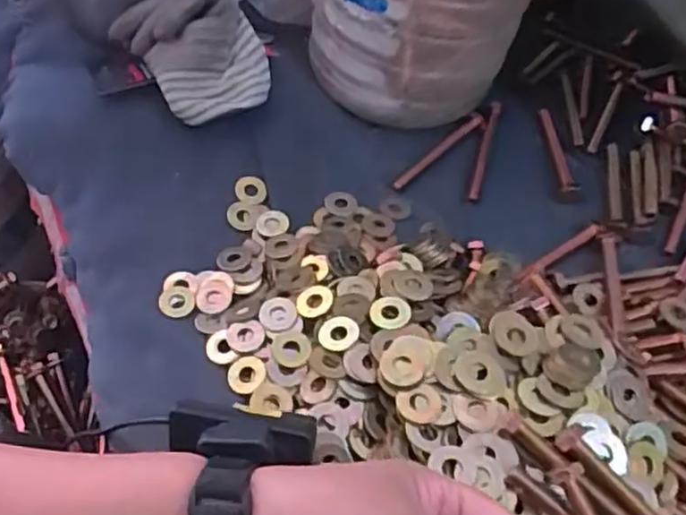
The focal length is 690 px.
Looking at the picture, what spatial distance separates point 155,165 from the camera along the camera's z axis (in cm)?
50.9

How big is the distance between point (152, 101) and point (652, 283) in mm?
382

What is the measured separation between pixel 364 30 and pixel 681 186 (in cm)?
28.3

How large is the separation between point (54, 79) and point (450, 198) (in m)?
0.334

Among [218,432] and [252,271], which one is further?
[252,271]

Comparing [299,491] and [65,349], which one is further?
[65,349]

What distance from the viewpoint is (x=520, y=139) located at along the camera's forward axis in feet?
2.023

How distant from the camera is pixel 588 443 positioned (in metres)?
0.385

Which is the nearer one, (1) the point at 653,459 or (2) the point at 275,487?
(2) the point at 275,487

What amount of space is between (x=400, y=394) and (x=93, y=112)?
319 millimetres

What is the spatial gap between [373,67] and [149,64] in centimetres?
17.5

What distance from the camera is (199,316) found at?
0.450 metres

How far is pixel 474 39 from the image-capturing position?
55.3cm

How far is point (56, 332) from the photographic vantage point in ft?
2.081

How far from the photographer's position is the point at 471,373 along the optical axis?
40.1cm

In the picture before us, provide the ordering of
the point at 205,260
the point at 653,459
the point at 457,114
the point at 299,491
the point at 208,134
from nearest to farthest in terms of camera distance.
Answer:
the point at 299,491 → the point at 653,459 → the point at 205,260 → the point at 208,134 → the point at 457,114

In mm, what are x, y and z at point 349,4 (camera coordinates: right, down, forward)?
(3, -188, 520)

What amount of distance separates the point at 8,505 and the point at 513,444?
251 mm

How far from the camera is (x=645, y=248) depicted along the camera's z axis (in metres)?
0.548

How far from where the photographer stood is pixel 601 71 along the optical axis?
0.686m

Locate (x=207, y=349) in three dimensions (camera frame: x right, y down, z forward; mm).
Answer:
(-87, 59, 432)

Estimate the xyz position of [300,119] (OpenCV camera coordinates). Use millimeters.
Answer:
(-34, -107, 538)

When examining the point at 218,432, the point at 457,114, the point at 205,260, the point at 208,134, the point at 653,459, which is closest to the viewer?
the point at 218,432
